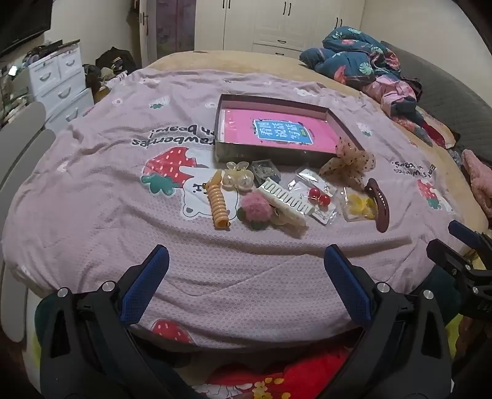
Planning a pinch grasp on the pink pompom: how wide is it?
~1.2 in.
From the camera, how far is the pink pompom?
~8.7 in.
